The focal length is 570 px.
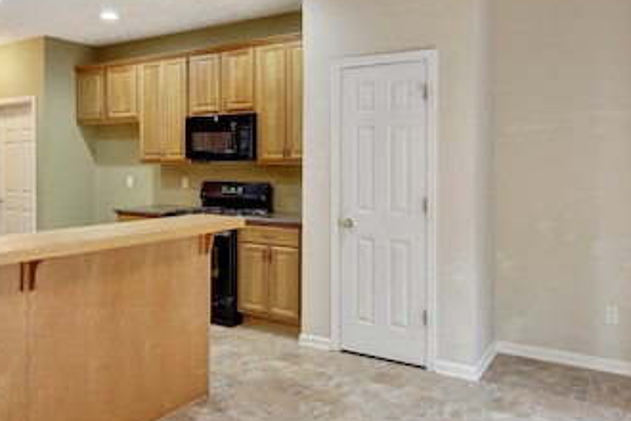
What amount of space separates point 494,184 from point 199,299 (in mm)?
2354

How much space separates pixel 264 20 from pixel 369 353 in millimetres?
3073

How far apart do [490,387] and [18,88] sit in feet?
17.3

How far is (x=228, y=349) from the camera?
4.30m

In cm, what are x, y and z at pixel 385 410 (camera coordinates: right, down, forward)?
(35, 109, 343)

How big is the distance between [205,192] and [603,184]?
10.6 feet

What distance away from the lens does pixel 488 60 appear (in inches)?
165

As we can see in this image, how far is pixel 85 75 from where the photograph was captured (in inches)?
232

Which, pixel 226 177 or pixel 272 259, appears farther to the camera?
pixel 226 177

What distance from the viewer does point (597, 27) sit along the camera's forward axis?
411cm

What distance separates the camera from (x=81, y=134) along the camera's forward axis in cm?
611

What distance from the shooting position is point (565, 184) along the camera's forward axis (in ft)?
14.1

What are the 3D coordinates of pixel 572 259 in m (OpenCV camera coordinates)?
(1.68, 0.30, 4.34)

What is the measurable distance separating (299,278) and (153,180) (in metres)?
2.29

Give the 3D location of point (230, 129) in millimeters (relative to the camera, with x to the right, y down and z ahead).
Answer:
(-776, -737, 5061)

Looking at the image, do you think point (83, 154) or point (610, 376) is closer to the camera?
point (610, 376)

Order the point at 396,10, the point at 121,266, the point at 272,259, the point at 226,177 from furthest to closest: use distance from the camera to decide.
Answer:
the point at 226,177 → the point at 272,259 → the point at 396,10 → the point at 121,266

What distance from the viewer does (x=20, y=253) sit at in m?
1.93

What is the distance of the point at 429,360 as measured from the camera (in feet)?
13.4

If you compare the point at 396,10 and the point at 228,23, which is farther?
the point at 228,23

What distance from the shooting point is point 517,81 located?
4337 mm

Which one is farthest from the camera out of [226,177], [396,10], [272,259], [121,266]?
[226,177]

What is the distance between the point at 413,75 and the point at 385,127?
0.39 m
